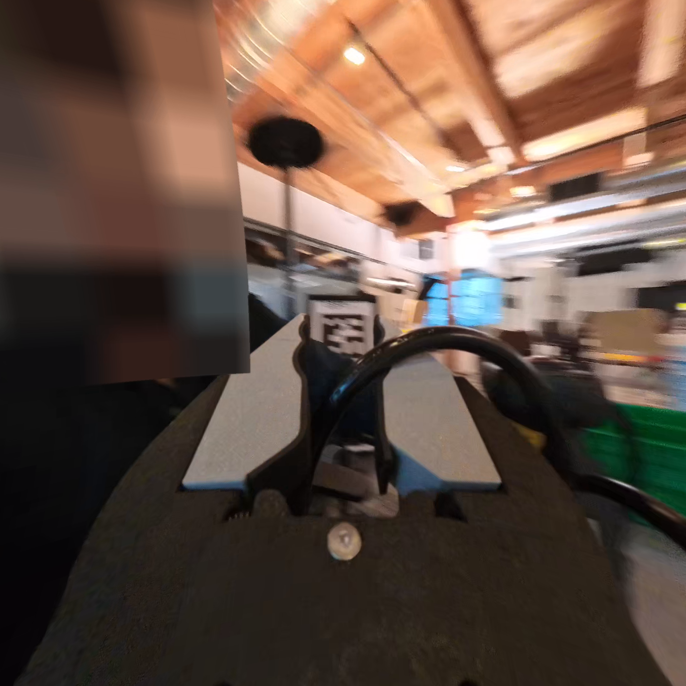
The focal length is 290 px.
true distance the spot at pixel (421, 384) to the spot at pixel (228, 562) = 0.2 feet.
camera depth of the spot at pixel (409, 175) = 13.7 feet.
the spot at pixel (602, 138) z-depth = 11.5 feet.
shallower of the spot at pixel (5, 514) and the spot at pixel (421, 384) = The spot at pixel (421, 384).
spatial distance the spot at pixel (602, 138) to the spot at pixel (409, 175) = 7.5 feet.
